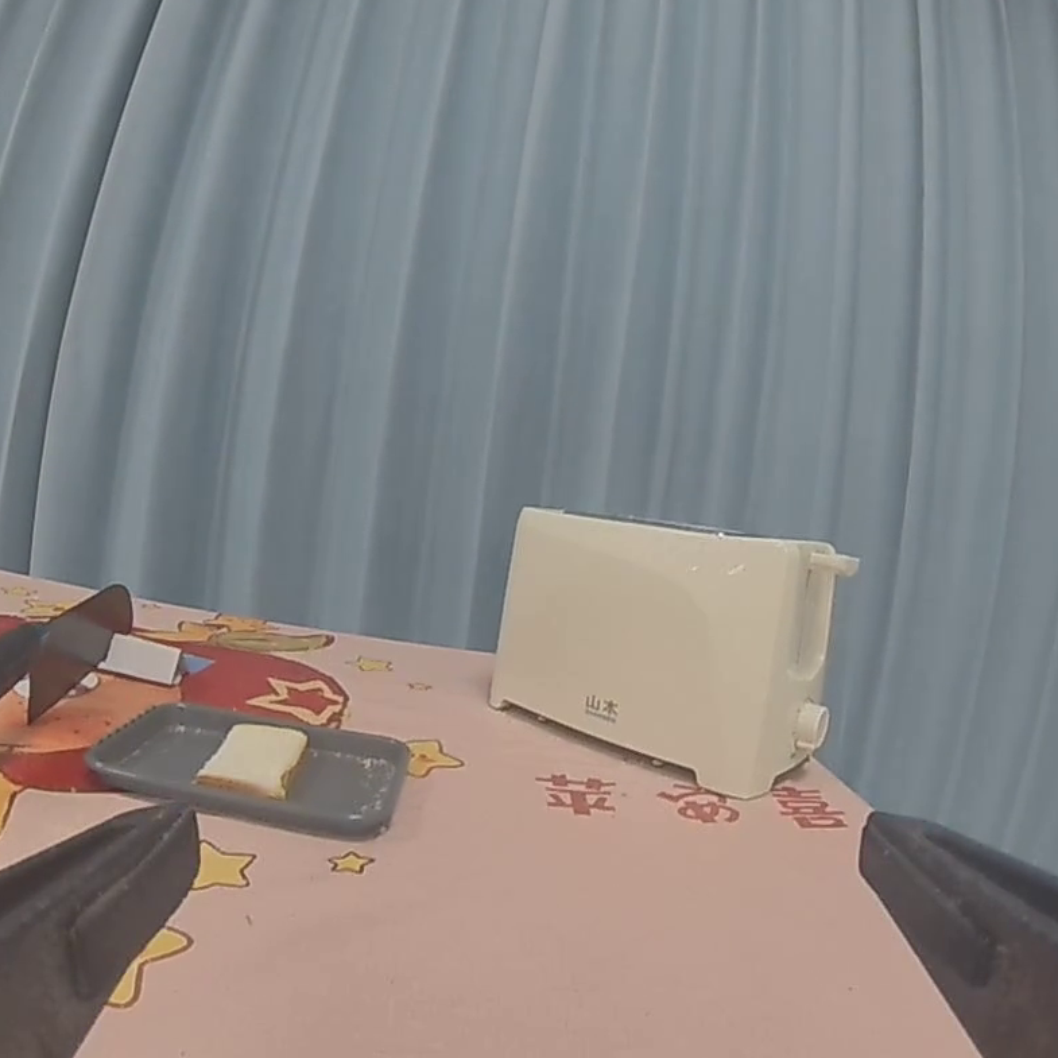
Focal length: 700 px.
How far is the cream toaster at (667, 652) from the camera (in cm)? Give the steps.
True span ≈ 15.1 cm
Edges: (649, 757), (690, 527)
Apparent span = √((690 - 649)² + (757 - 527)²) = 234 px
Distance = focal length · true span / apparent span = 700 · 15.1 / 234 = 45.2 cm
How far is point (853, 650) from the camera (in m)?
1.22
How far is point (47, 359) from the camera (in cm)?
115.1
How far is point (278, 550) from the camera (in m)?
1.18
